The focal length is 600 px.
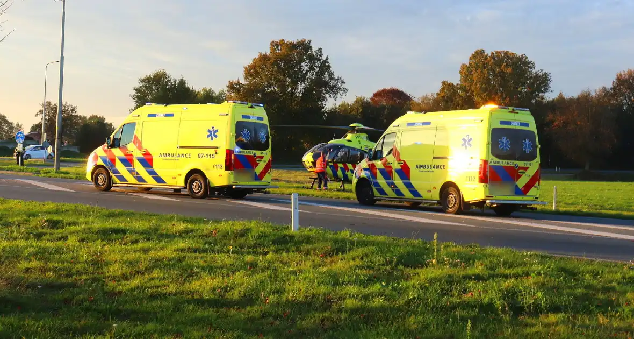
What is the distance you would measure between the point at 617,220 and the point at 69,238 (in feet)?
41.8

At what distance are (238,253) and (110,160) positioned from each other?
1233 centimetres

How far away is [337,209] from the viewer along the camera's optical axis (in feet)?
49.5

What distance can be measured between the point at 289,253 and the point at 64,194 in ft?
36.5

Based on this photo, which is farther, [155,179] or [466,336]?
[155,179]

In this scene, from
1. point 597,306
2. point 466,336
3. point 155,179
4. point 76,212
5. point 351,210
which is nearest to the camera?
point 466,336

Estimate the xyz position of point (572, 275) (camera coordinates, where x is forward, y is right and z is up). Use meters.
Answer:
(6.84, 2.92, -1.21)

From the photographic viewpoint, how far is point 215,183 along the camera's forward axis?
55.2 feet

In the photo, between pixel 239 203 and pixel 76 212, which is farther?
pixel 239 203

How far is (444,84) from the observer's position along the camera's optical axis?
209 feet

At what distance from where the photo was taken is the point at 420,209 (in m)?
16.8

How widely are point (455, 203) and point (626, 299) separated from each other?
363 inches

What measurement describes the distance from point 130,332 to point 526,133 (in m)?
12.3

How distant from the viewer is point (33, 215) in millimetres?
10617

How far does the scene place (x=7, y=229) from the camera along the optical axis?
29.6 feet

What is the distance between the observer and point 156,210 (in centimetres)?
1348

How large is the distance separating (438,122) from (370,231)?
5658mm

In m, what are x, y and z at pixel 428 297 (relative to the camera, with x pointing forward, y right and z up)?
(5.70, 1.06, -1.21)

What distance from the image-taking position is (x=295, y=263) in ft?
23.3

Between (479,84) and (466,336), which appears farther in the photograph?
(479,84)

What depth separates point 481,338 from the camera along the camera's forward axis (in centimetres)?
462

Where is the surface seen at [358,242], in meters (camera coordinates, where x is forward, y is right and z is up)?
(8.30, 0.58, -1.02)

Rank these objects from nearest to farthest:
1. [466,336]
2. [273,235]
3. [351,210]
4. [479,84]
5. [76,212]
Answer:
1. [466,336]
2. [273,235]
3. [76,212]
4. [351,210]
5. [479,84]
